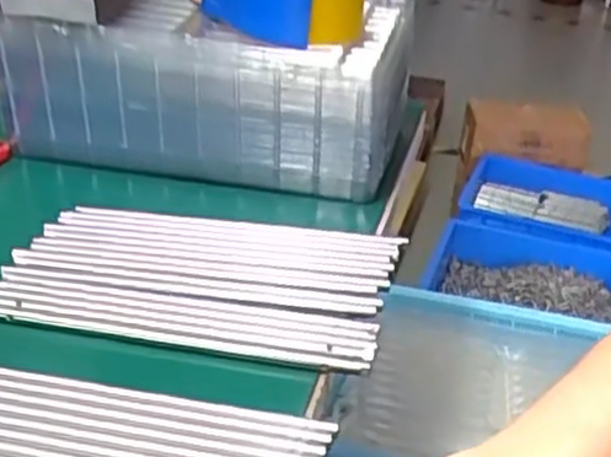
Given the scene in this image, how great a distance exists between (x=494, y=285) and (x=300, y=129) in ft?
3.540

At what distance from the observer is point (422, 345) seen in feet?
2.919

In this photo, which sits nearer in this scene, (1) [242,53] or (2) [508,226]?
(1) [242,53]

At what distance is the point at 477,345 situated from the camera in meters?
0.915

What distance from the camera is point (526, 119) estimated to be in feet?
6.302

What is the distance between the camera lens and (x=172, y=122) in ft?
1.912

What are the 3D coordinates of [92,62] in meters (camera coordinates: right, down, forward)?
(-0.139, -0.109, 0.577)

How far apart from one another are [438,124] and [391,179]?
1.880 m

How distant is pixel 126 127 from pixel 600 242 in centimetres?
130.5

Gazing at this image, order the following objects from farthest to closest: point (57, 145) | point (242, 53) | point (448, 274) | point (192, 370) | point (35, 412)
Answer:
point (448, 274) → point (57, 145) → point (242, 53) → point (192, 370) → point (35, 412)

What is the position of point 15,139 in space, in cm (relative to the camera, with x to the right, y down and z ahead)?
(-20.5, -6.2, 62.0)

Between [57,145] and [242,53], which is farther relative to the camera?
[57,145]

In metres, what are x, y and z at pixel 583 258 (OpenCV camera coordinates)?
(0.546, 0.059, 1.653)

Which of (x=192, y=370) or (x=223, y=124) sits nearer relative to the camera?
(x=192, y=370)

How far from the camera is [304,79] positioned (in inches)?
22.13

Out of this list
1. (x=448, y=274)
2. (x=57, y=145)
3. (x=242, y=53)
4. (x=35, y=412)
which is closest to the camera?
(x=35, y=412)

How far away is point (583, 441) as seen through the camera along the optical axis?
0.915ft

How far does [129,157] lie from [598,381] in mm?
384

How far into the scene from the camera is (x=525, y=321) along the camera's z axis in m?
0.948

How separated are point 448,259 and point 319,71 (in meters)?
1.113

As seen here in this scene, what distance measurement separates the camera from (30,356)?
461 millimetres

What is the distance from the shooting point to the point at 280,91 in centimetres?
56.6

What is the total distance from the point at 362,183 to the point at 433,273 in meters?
1.061
